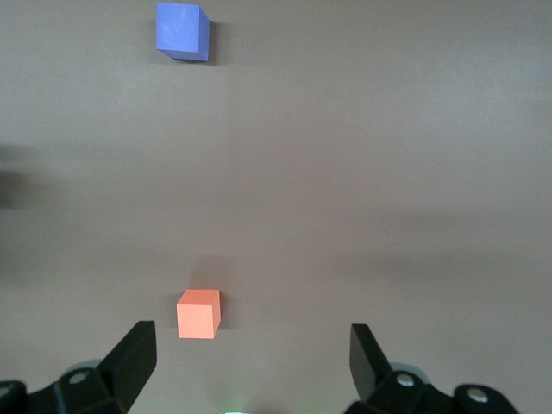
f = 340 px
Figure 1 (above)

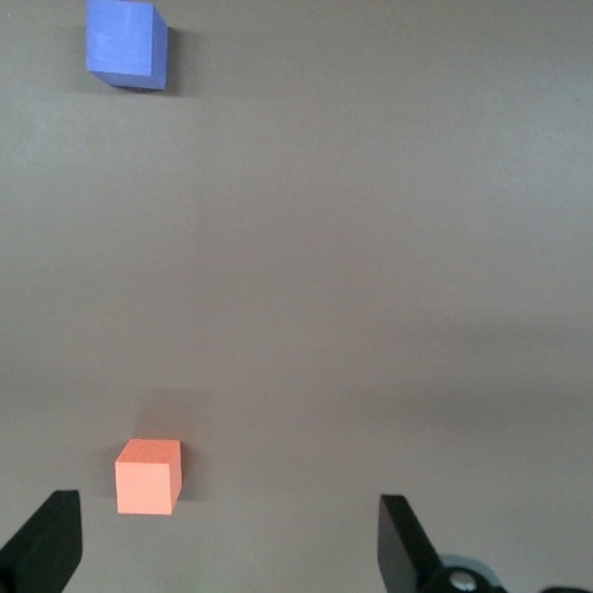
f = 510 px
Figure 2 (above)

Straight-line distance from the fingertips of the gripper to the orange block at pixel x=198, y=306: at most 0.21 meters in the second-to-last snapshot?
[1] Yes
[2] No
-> 2
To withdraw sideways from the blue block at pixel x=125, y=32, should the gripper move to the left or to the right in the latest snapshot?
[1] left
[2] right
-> 2
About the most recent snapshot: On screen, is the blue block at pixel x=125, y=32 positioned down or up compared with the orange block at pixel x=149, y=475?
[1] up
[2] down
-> 1
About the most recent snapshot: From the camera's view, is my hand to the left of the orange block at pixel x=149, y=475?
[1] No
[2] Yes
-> 1
